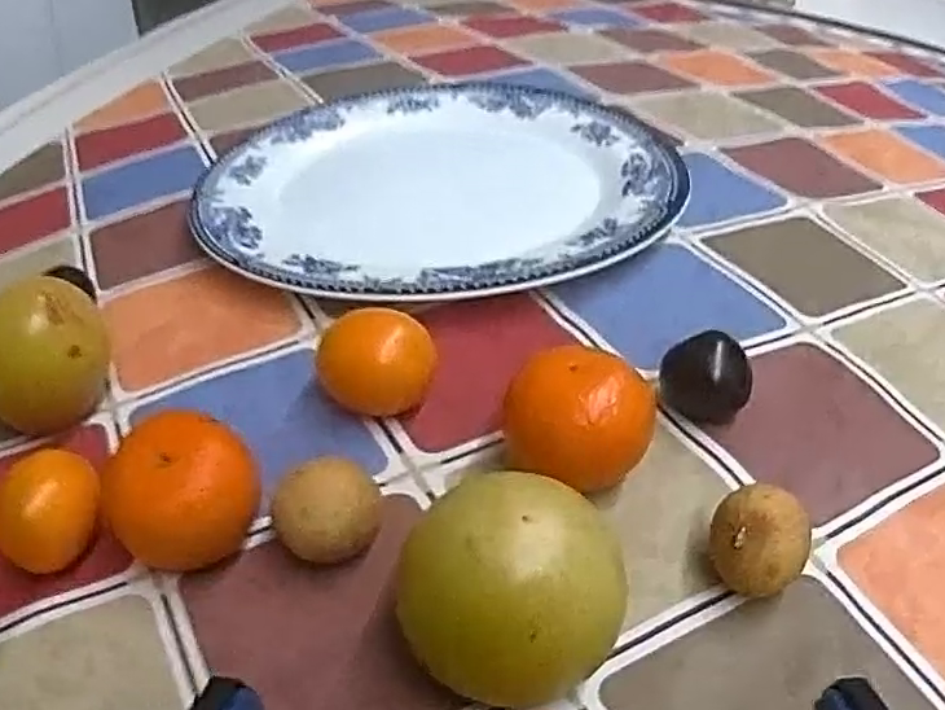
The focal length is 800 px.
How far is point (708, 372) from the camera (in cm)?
22.7
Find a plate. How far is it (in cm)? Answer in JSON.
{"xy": [435, 192], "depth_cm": 33.8}
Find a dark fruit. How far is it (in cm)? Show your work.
Position in the image: (708, 380)
Opposite edges: (675, 345), (739, 410)
Size in pixels = √((739 - 675)² + (410 - 345)²) = 91 px
True size ≈ 2.7 cm
Depth = focal length × true size / size in pixels = 800 × 2.7 / 91 = 23.7 cm
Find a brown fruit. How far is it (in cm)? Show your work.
Position in the image: (759, 538)
Opposite edges: (759, 483), (759, 596)
Size in pixels = 596 - 483 = 113 px
True size ≈ 2.7 cm
Depth = focal length × true size / size in pixels = 800 × 2.7 / 113 = 19.1 cm
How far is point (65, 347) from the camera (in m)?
0.209
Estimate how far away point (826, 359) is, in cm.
26.5
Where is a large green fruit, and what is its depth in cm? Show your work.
Position in the image: (514, 573)
Opposite edges: (429, 672), (594, 507)
Size in pixels = √((594 - 429)² + (672 - 507)²) = 233 px
True size ≈ 4.8 cm
Depth = focal length × true size / size in pixels = 800 × 4.8 / 233 = 16.5 cm
